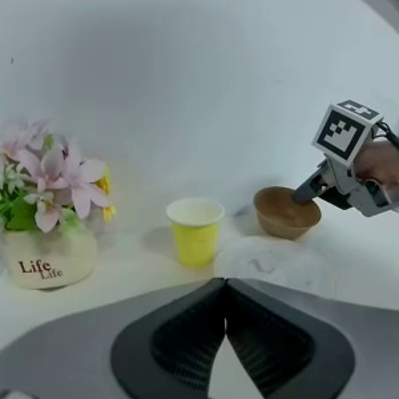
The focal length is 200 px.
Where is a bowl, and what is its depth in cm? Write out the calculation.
Location: (283, 212)
Opposite edges: (255, 204), (316, 224)
Size in the image = sqrt((316 - 255)**2 + (224 - 204)**2) = 64 px
True size ~ 11.6 cm
Depth = focal length * true size / size in the image = 200 * 11.6 / 64 = 36.2 cm
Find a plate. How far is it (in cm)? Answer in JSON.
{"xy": [263, 267], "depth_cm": 25.6}
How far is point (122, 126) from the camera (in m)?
0.279
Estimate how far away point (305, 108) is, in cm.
39.9
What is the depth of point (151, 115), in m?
0.290
